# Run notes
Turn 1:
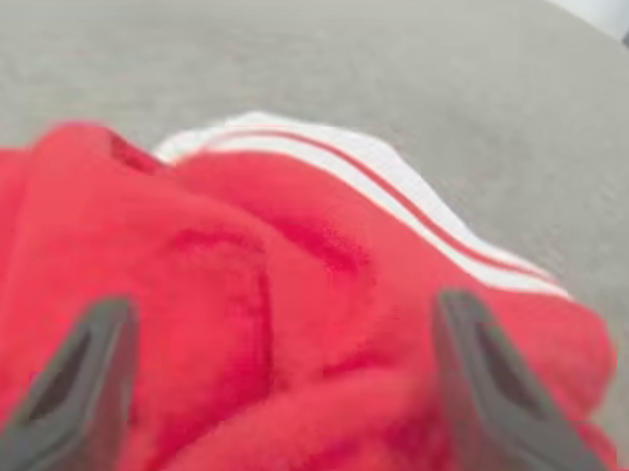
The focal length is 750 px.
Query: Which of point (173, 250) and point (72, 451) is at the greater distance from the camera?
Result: point (173, 250)
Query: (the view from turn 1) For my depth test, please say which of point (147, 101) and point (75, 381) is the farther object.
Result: point (147, 101)
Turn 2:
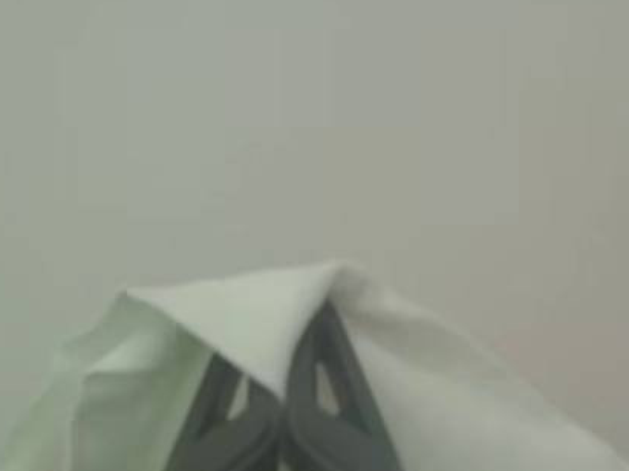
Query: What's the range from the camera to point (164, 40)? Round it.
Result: about 12in
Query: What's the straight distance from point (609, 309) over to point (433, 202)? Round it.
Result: about 4in
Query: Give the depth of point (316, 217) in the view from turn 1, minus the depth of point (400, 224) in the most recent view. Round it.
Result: -7in
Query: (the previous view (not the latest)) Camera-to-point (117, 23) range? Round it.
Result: about 12in
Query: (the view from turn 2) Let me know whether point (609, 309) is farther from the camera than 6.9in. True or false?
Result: true
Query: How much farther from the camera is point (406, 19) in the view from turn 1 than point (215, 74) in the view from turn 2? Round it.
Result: 4in
